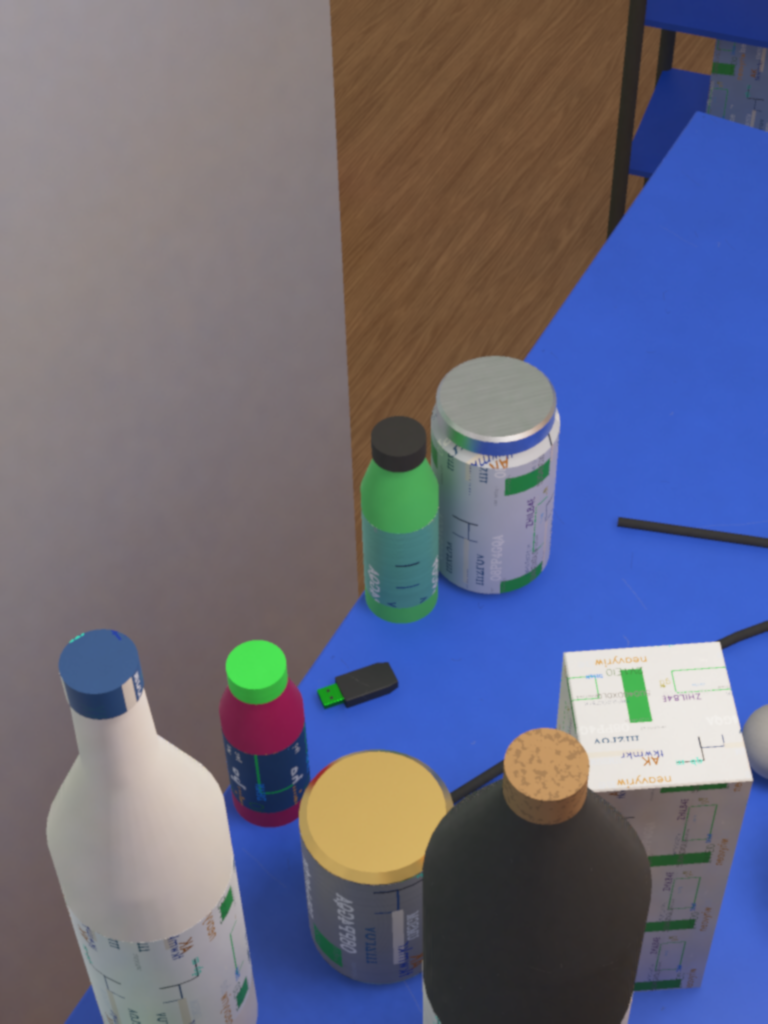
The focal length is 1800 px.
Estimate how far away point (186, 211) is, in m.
1.405
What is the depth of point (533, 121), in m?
2.833
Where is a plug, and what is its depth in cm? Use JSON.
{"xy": [359, 686], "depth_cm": 102.1}
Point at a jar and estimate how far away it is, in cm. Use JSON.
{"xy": [494, 472], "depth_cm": 98.4}
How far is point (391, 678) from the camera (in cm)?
102.5
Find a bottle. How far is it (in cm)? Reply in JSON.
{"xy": [534, 897], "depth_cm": 64.8}
